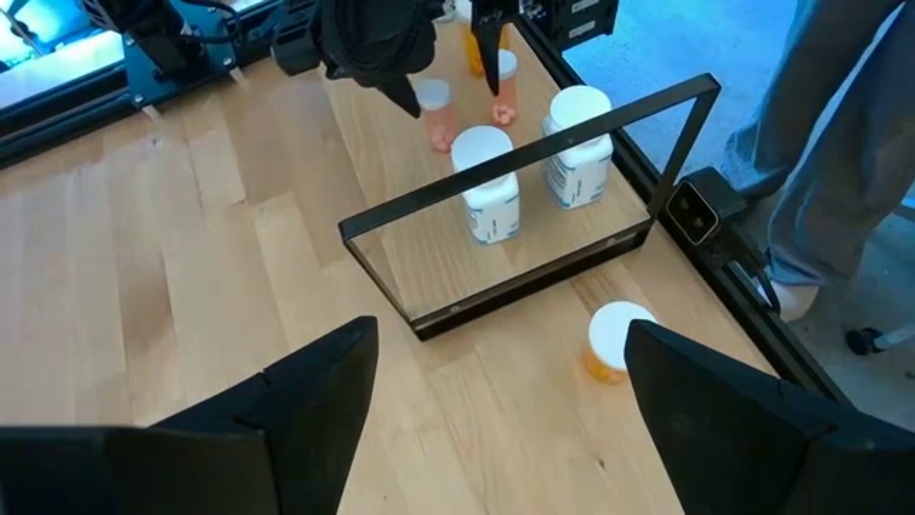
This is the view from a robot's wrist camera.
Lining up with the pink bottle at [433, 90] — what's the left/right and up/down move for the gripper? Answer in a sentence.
To point right at the pink bottle at [433, 90], I need to shift 0.032 metres to the left and 0.058 metres up.
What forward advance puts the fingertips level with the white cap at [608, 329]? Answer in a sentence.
Along where the gripper points, the separation between its tips and the white cap at [608, 329] is 0.170 metres.
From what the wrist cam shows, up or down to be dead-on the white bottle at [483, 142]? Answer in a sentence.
To face the white bottle at [483, 142] head-on, the arm should shift in its camera frame up.
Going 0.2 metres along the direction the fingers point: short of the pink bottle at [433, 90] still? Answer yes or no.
Yes
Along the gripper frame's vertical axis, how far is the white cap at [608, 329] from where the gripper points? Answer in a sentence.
The gripper's vertical error to the white cap at [608, 329], expressed in its own frame, is 0.088 metres down.
